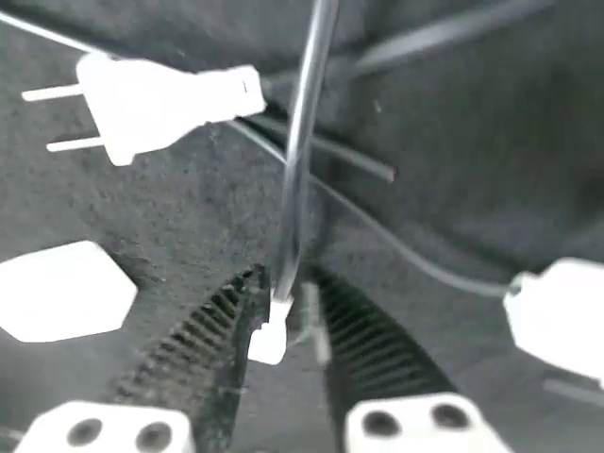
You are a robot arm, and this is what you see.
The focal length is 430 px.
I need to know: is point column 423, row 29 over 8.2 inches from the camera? nope
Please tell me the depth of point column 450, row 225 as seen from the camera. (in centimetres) I'd say 13.7 centimetres.
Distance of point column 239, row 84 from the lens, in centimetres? Estimated at 10.9 centimetres.
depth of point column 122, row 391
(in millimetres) Roughly 83 millimetres from the viewpoint.
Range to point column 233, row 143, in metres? Its depth is about 0.124 metres.
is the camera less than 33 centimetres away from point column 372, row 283 yep
